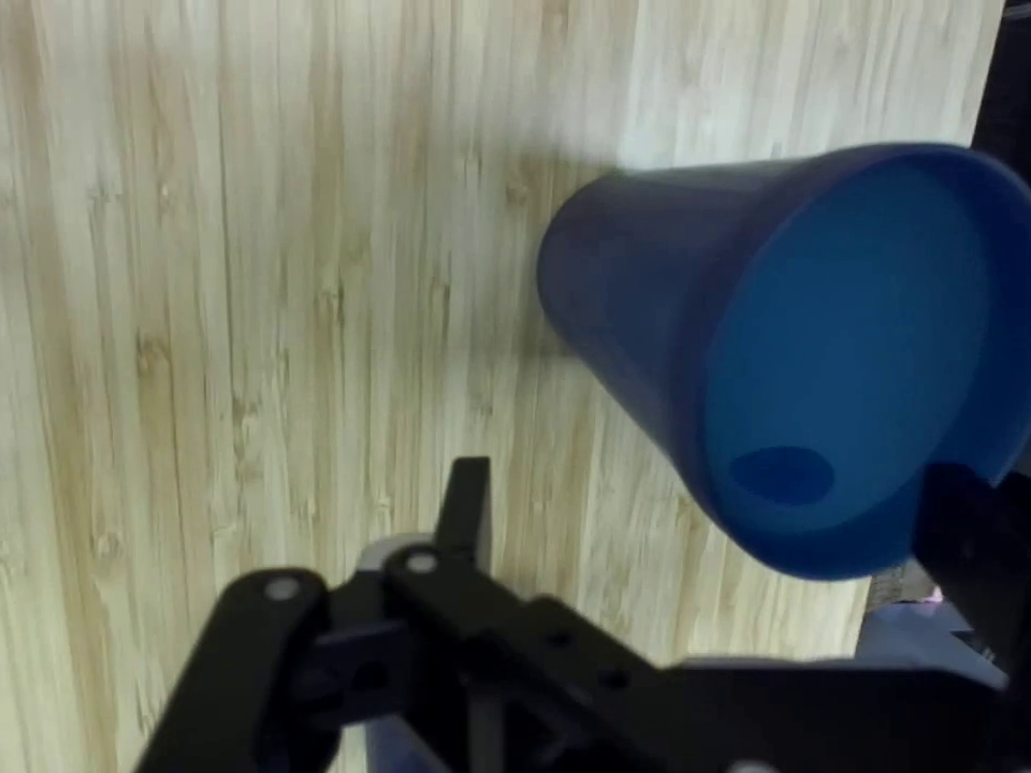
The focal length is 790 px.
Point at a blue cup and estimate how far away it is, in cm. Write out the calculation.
Location: (846, 388)
Opposite edges: (786, 161), (831, 577)
Size in the image = √((831 - 786)² + (577 - 161)²) = 418 px
True size ≈ 9.1 cm
Distance = focal length · true size / size in the image = 790 · 9.1 / 418 = 17.2 cm
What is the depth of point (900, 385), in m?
0.185
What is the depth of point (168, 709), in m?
0.086
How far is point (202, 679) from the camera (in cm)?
9.0
